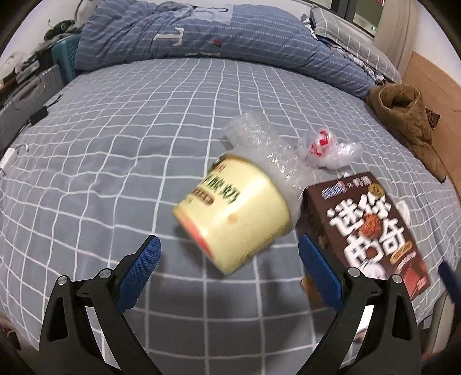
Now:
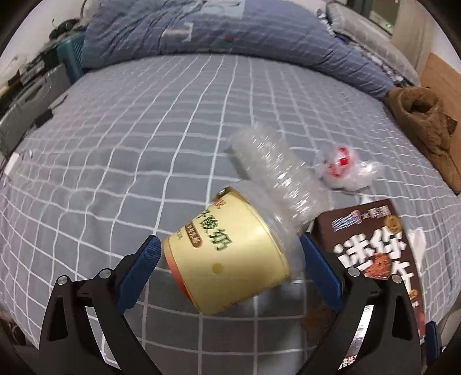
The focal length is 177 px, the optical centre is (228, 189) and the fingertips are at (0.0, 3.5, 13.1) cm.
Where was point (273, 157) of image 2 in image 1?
[262, 141]
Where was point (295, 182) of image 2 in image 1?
[282, 161]
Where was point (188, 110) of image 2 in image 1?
[182, 105]
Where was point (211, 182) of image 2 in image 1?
[207, 161]
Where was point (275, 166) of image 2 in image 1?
[264, 149]
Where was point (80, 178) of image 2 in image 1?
[81, 164]
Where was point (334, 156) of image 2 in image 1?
[315, 138]
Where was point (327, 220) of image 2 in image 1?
[316, 191]
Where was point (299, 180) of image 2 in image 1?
[286, 159]
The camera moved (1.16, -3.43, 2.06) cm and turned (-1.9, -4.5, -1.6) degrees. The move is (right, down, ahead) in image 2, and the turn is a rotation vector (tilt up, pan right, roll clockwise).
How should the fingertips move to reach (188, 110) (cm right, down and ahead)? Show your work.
In image 1: (182, 105)
Lens distortion: too large to triangulate
Depth by eye ≈ 28.6 cm
Right of the camera ≈ -7.2 cm
Down from the camera ≈ -14.0 cm
From the fingertips = (right, down, depth) - fingertips = (-7.2, -14.0, 28.6) - (0.0, 3.5, 13.1) = (-7.2, -17.5, 15.5) cm
Between the fingers? no
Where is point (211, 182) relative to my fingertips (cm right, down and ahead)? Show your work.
In image 1: (207, 161)
Lens distortion: small
With the camera's turn undone = (207, 161) rotated by (1.9, 4.5, 1.6) degrees = (222, 155)
Disparity in y = 155 - 182 = -27 px
Pixels from centre = 155 - 189 = -34 px
Depth = (focal length · move down - pixels from centre · move ahead) / disparity = (177 · (-3.43) - (-34) · 2.06) / (-27) = (-607.11 - (-70.04)) / (-27) = -537.07 / (-27) = 19.9 cm
Right of the camera = (x - centre x) · depth / focal length = (211 - 228) · 19.9 / 177 = -1.9 cm
Down from the camera = (y - centre y) · depth / focal length = (182 - 189) · 19.9 / 177 = -0.8 cm
From the fingertips = (right, down, depth) - fingertips = (-1.9, -0.8, 19.9) - (0.0, 3.5, 13.1) = (-1.9, -4.3, 6.8) cm
Between the fingers? no
